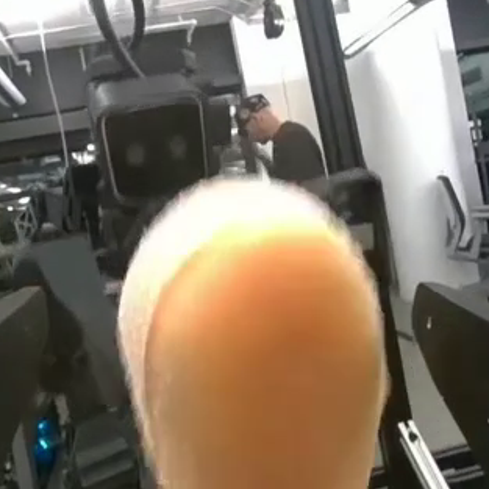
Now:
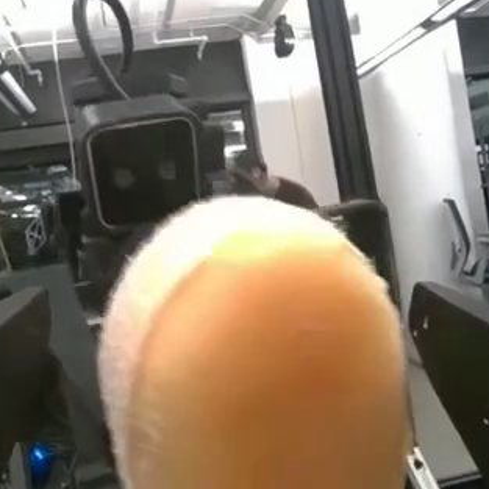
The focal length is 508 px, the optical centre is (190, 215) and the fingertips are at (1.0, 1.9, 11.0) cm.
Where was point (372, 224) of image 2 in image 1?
[368, 196]
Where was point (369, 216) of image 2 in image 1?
[365, 188]
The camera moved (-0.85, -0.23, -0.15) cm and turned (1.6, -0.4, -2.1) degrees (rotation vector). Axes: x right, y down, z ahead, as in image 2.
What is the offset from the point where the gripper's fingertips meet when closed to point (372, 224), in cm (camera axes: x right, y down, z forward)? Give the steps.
In image 1: (368, 196)
Lens distortion: small
Without the rotation = (368, 196) rotated by (-1.6, 0.4, 2.1) degrees = (372, 217)
Parallax in y = 217 - 224 = -7 px, too small to triangulate
Depth ≈ 21.4 cm
Right of the camera = (x - centre x) * depth / focal length = (372 - 190) * 21.4 / 508 = 7.7 cm
Down from the camera = (y - centre y) * depth / focal length = (224 - 215) * 21.4 / 508 = 0.4 cm
Offset = (right, down, depth) - fingertips = (7.7, 0.4, 21.4) - (1.0, 1.9, 11.0) = (6.7, -1.5, 10.4) cm
Would closing now pinch that exact spot? no
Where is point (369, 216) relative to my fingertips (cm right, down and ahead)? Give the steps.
In image 1: (365, 188)
Lens distortion: small
Without the rotation = (365, 188) rotated by (-1.6, 0.4, 2.1) degrees = (369, 209)
Parallax in y = 209 - 216 = -7 px, too small to triangulate
Depth ≈ 21.2 cm
Right of the camera = (x - centre x) * depth / focal length = (369 - 190) * 21.2 / 508 = 7.5 cm
Down from the camera = (y - centre y) * depth / focal length = (216 - 215) * 21.2 / 508 = 0.0 cm
Offset = (right, down, depth) - fingertips = (7.5, 0.0, 21.2) - (1.0, 1.9, 11.0) = (6.5, -1.9, 10.2) cm
Would closing now pinch that exact spot? no
